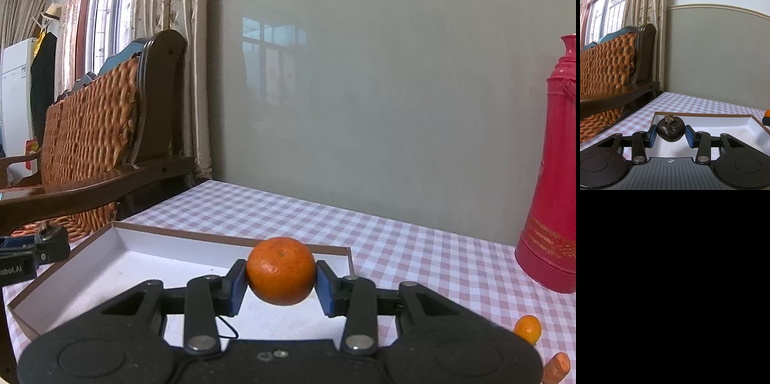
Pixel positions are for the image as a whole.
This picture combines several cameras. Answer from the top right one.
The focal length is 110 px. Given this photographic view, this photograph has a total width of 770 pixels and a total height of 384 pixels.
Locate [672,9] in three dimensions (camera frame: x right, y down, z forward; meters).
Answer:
(-0.007, -0.539, 0.534)

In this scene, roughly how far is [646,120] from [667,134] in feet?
0.750

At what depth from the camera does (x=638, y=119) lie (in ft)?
1.125

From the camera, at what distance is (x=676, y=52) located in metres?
0.610

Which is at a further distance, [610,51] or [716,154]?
[610,51]

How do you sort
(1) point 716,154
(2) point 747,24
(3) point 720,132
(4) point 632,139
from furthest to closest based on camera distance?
(2) point 747,24 → (3) point 720,132 → (1) point 716,154 → (4) point 632,139

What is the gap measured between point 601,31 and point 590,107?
127.1cm

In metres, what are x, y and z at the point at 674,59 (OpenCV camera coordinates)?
(-0.001, -0.211, 0.625)

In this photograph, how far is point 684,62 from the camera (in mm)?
609

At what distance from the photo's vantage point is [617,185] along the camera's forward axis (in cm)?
3.3

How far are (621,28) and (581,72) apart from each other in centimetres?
55.7

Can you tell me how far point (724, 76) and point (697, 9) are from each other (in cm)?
42.4

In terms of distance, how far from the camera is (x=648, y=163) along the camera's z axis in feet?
0.174

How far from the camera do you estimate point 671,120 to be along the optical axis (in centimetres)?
13.9

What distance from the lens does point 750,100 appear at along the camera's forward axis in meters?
0.514

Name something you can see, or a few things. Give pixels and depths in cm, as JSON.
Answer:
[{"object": "shallow white box", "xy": [727, 128], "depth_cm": 30.7}, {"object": "wooden sofa", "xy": [602, 70], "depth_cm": 56.8}, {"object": "dark brown round fruit", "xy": [671, 128], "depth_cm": 12.9}]

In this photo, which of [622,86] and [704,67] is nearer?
[622,86]

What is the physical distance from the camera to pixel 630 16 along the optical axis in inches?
21.60
